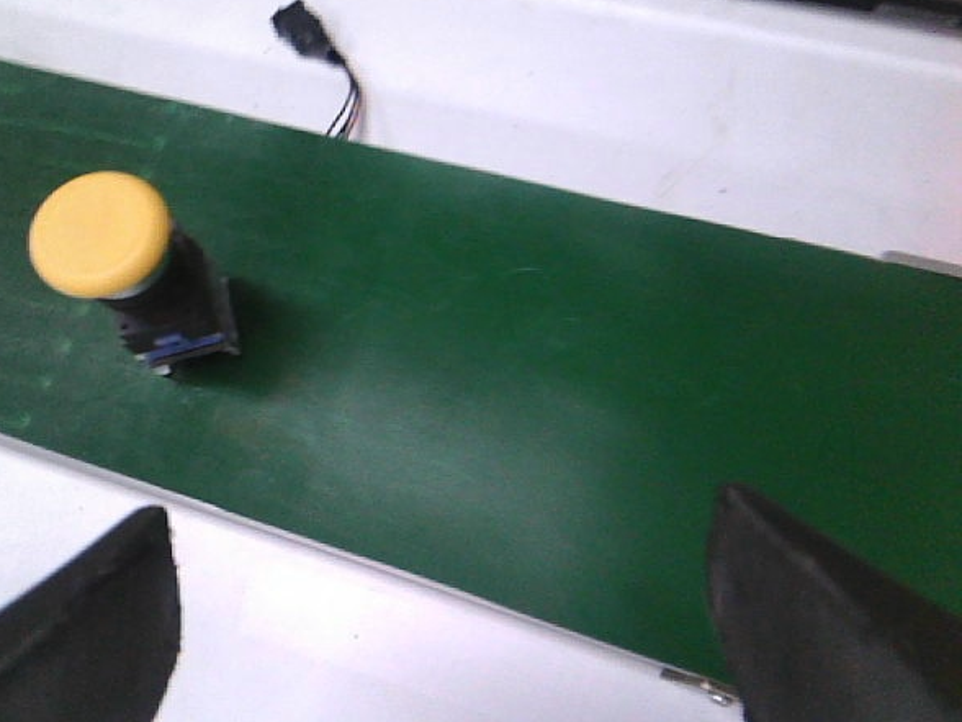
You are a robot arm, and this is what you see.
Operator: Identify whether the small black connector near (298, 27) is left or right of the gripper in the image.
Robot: Left.
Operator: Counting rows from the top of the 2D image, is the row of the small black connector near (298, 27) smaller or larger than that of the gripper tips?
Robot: Smaller.
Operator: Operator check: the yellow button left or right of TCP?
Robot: Left.
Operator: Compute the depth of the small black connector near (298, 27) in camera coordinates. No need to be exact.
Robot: Around 39 centimetres.
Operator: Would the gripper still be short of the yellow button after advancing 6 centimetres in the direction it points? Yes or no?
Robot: Yes.
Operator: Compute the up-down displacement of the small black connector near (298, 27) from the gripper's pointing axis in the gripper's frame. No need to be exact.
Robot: Up: 7 centimetres.
